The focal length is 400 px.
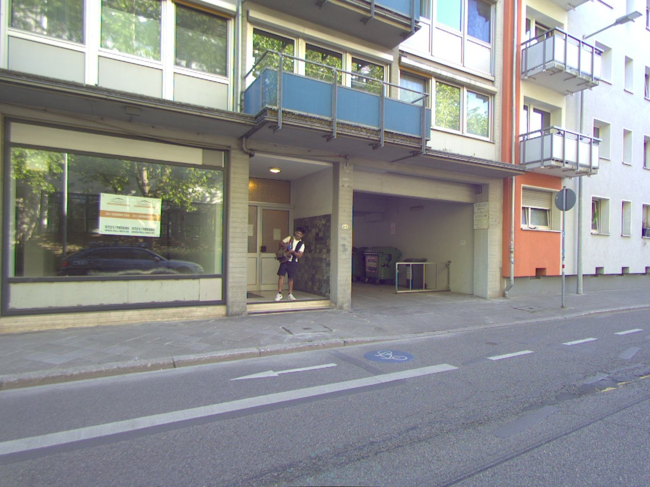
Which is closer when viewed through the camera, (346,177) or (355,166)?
(346,177)

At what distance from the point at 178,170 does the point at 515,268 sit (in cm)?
1008

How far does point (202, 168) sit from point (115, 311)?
10.3ft

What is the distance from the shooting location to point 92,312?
710cm

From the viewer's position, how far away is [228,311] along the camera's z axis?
26.9ft

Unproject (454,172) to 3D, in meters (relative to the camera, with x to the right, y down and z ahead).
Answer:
(3.70, -1.94, 11.31)

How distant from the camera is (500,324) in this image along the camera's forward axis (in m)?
8.34

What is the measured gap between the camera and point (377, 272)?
1523 centimetres

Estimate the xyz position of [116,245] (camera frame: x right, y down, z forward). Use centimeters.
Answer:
(-1012, 9, 1978)

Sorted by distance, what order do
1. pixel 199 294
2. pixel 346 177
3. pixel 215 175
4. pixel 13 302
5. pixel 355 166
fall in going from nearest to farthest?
pixel 13 302 < pixel 199 294 < pixel 215 175 < pixel 346 177 < pixel 355 166

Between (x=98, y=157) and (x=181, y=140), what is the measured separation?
1.52 m

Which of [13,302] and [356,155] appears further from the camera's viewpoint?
[356,155]

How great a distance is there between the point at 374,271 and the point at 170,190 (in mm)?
7690

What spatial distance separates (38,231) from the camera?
36.2ft

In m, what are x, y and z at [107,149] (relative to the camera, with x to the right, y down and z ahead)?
(-3.88, -1.62, 7.26)

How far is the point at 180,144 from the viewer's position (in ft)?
25.8

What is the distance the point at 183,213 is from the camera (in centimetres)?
1231

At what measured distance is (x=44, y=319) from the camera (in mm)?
6833

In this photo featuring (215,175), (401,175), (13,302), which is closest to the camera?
(13,302)

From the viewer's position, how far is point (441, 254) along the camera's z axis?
45.2ft

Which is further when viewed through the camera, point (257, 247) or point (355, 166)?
point (257, 247)

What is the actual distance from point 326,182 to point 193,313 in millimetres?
4221

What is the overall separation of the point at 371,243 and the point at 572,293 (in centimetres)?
775
